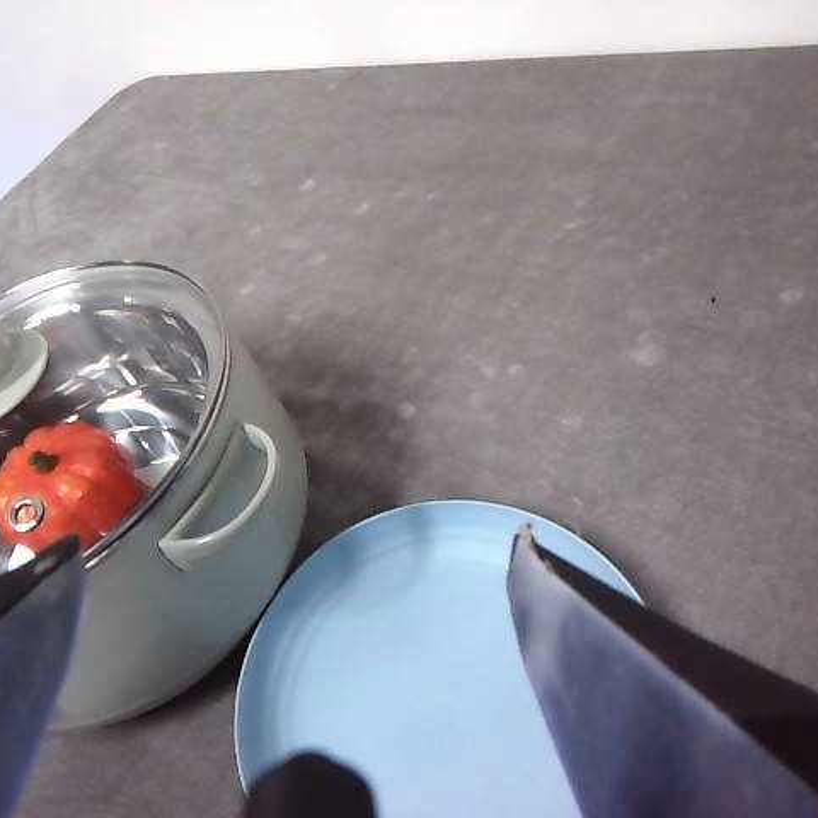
> If the hand sits mid-frame, which side of it, right or left, has less room to spare because of the pumpkin near (63, 484)?
Left
> Is the pumpkin near (63, 484) in the direction the gripper goes when it moves left in the camera image?
Yes
